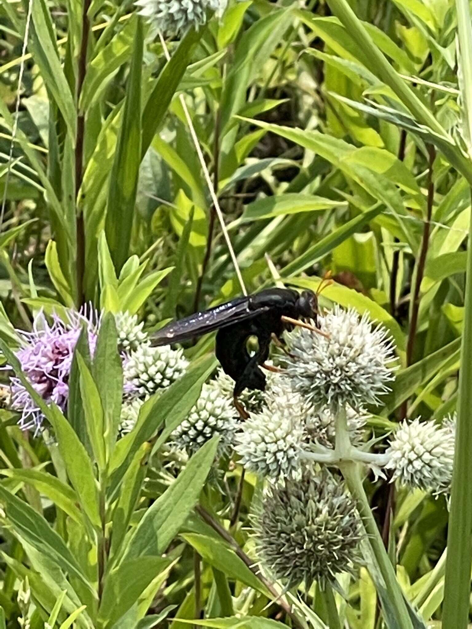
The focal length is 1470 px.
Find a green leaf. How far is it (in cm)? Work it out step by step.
Location: (126, 163)
Endpoints: (116, 269), (139, 18)
Size in the image = √((139 − 116)² + (269 − 18)²) = 252 px
Real size ≈ 5.4 cm
Distance from the camera = focal length × real size ÷ size in the image = 1470 × 5.4 ÷ 252 = 31.5 cm
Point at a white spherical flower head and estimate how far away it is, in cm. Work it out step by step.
Location: (308, 530)
Endpoints: (300, 582), (323, 468)
Size in the image = √((323 − 300)² + (582 − 468)²) = 116 px
Real size ≈ 2.1 cm
Distance from the camera = focal length × real size ÷ size in the image = 1470 × 2.1 ÷ 116 = 26.6 cm
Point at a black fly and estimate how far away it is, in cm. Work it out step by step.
Location: (244, 326)
Endpoints: (153, 345), (317, 307)
Size in the image = √((317 − 153)² + (345 − 307)²) = 168 px
Real size ≈ 3.3 cm
Distance from the camera = focal length × real size ÷ size in the image = 1470 × 3.3 ÷ 168 = 28.9 cm
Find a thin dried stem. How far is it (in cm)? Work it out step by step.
Location: (206, 177)
Endpoints: (159, 31), (246, 294)
Size in the image = √((246 − 159)² + (294 − 31)²) = 277 px
Real size ≈ 5.9 cm
Distance from the camera = focal length × real size ÷ size in the image = 1470 × 5.9 ÷ 277 = 31.3 cm
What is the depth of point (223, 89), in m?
0.373
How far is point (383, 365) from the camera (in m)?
0.272
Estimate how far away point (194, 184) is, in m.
0.383
